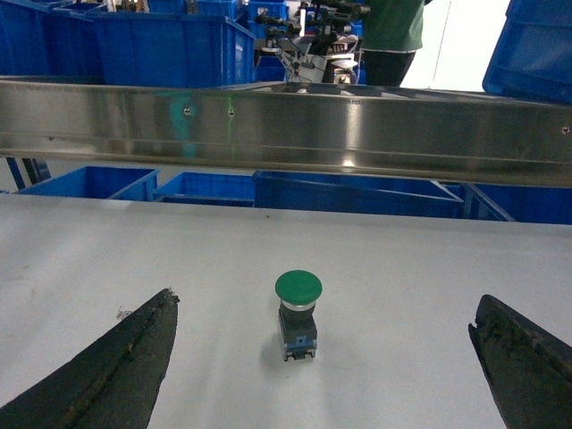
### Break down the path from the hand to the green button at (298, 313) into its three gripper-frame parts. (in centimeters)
left 0.6, then down 13.8, then forward 13.7

